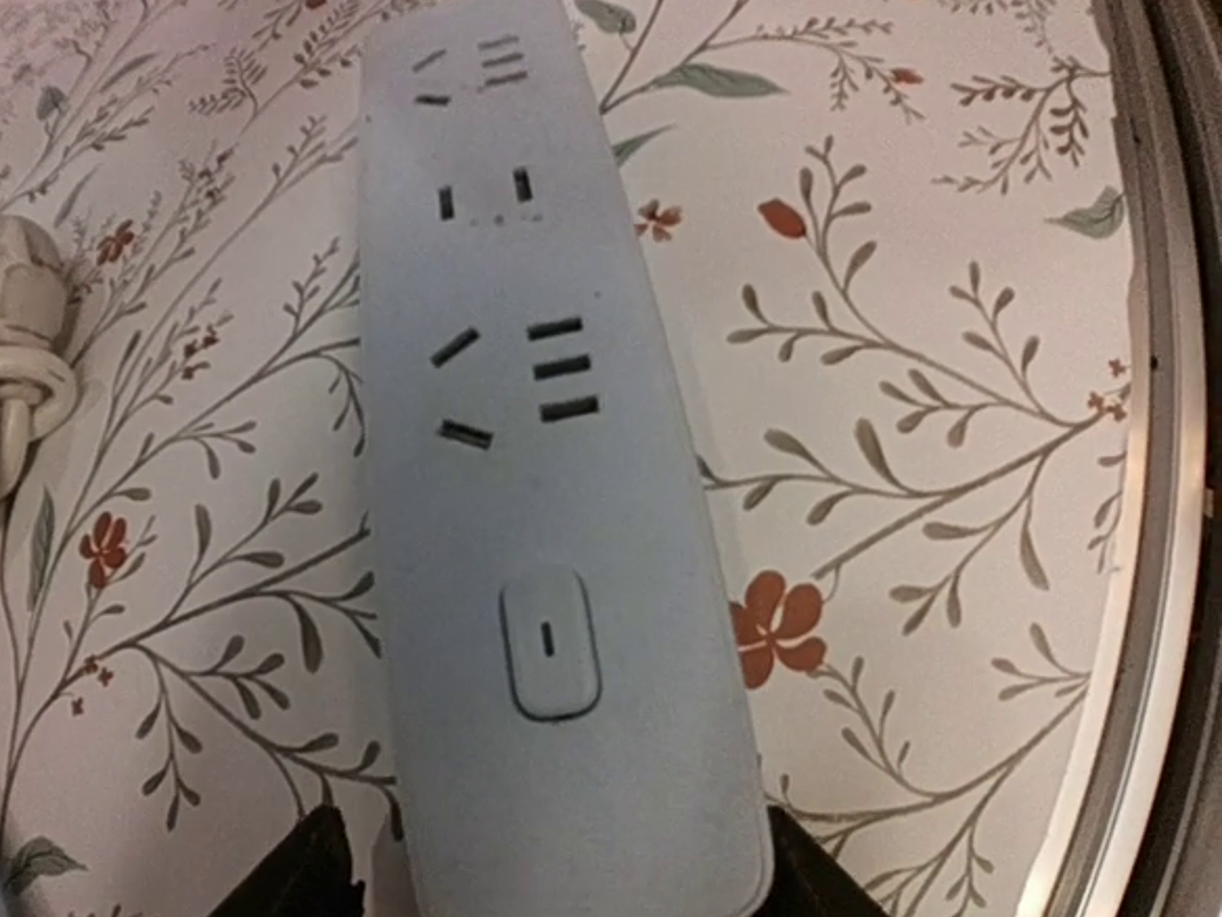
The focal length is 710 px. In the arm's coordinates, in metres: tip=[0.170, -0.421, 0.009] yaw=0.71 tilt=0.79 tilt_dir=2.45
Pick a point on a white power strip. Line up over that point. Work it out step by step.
White power strip: pixel (582, 784)
Going straight down, the gripper lands at: (548, 850)
Error right in the image ≈ 0.007 m
Error up in the image ≈ 0.011 m
Image right, in the arm's axes = (cos(yaw), sin(yaw)) = (cos(0.71), sin(0.71)) = (0.758, 0.652)
Image up, in the arm's axes = (-sin(yaw), cos(yaw)) = (-0.652, 0.758)
Move = error right × image right + error up × image up = 0.007 × (0.758, 0.652) + 0.011 × (-0.652, 0.758) = (-0.002, 0.013) m
Target = tip + move = (0.170, -0.421) + (-0.002, 0.013) = (0.168, -0.408) m
Distance to move = √((-0.002)² + 0.013²) = 0.013 m
Lined up before moving (within 0.02 m)? 0.013 < 0.02, so yes
